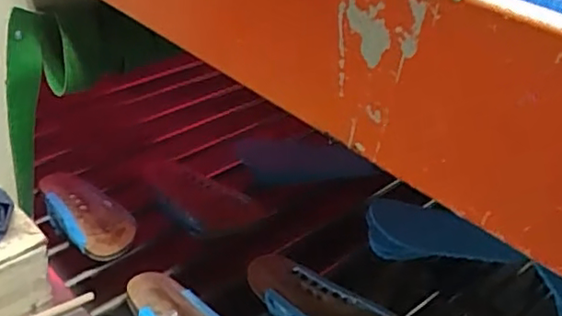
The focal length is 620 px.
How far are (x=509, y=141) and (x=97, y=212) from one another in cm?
65.5

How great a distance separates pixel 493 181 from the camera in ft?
0.96

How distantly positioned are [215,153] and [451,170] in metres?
0.75

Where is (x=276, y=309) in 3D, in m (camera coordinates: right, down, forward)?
(-0.007, 0.185, 0.764)

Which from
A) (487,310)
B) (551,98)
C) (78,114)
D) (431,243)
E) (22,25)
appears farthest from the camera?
(487,310)

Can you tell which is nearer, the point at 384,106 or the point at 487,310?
the point at 384,106

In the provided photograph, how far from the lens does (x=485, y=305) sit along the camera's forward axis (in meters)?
1.26

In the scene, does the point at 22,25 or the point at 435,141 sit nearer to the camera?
the point at 435,141

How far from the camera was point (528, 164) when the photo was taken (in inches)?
11.00

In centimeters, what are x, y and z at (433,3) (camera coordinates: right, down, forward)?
(6.6, -6.8, 27.9)

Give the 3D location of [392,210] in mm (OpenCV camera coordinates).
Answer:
(160, 77, 931)

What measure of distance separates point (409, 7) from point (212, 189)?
0.67m

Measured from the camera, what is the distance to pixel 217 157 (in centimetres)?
103.3

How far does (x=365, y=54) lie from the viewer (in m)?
0.32

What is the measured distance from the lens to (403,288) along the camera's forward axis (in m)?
1.24

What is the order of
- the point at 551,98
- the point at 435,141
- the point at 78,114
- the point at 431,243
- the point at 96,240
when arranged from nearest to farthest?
1. the point at 551,98
2. the point at 435,141
3. the point at 96,240
4. the point at 431,243
5. the point at 78,114

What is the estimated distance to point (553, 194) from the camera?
276mm

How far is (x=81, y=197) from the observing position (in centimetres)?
85.5

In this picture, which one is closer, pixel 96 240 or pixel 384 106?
pixel 384 106

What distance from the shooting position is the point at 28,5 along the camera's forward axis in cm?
60.0

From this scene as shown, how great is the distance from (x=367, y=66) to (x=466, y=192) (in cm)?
7.8

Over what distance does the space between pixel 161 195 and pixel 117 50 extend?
350mm
